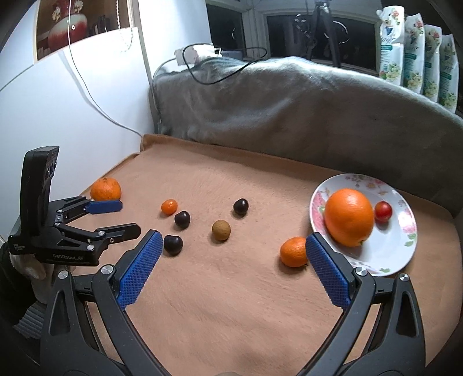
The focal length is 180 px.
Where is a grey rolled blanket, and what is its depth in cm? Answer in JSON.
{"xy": [289, 101], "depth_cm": 25.2}
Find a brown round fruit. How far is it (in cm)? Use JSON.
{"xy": [220, 230], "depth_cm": 22.4}
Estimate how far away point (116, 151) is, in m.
0.41
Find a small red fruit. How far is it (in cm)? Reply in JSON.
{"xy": [383, 211], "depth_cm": 18.5}
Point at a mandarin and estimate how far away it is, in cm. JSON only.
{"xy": [293, 251], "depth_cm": 17.7}
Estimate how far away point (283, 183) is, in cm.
29.9
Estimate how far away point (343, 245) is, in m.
0.18
